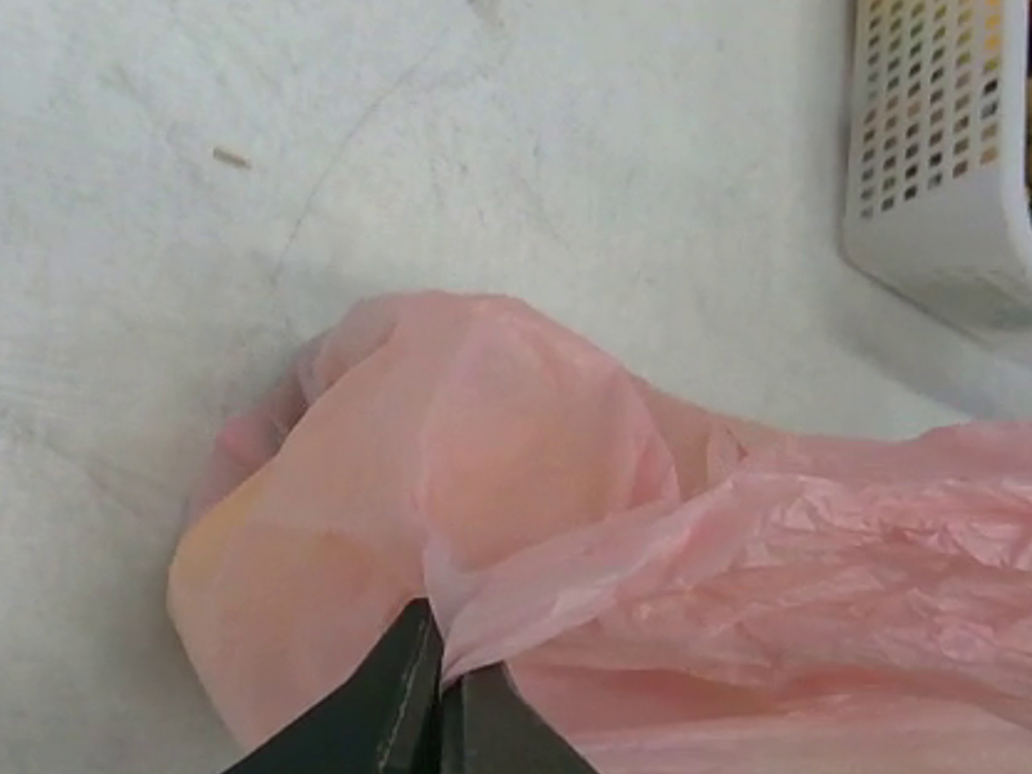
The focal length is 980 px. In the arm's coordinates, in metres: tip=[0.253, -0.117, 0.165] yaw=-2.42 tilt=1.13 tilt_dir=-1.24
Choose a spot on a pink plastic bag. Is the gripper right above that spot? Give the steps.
Pink plastic bag: pixel (795, 685)
Going straight down, the gripper lands at: (445, 629)
Gap right in the image ≈ 0.056 m
Gap up in the image ≈ -0.009 m
Image right, in the arm's axes = (cos(yaw), sin(yaw)) = (cos(-2.42), sin(-2.42)) = (-0.751, -0.661)
Image up, in the arm's axes = (-sin(yaw), cos(yaw)) = (0.661, -0.751)
Move = gap right × image right + gap up × image up = 0.056 × (-0.751, -0.661) + (-0.009) × (0.661, -0.751) = (-0.048, -0.030) m
Target = tip + move = (0.253, -0.117) + (-0.048, -0.030) = (0.205, -0.147) m
Length of the move = √((-0.048)² + (-0.030)²) = 0.057 m
Lined up (within 0.02 m)? 0.057 ≥ 0.02, so no
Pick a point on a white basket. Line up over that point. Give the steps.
White basket: pixel (938, 226)
Going straight down, the gripper lands at: (445, 629)
Gap right in the image ≈ 0.329 m
Gap up in the image ≈ 0.178 m
Image right, in the arm's axes = (cos(yaw), sin(yaw)) = (cos(-2.42), sin(-2.42)) = (-0.751, -0.661)
Image up, in the arm's axes = (-sin(yaw), cos(yaw)) = (0.661, -0.751)
Move = gap right × image right + gap up × image up = 0.329 × (-0.751, -0.661) + 0.178 × (0.661, -0.751) = (-0.129, -0.351) m
Target = tip + move = (0.253, -0.117) + (-0.129, -0.351) = (0.124, -0.468) m
Length of the move = √((-0.129)² + (-0.351)²) = 0.374 m
Already lined up (within 0.02 m)? 0.374 ≥ 0.02, so no
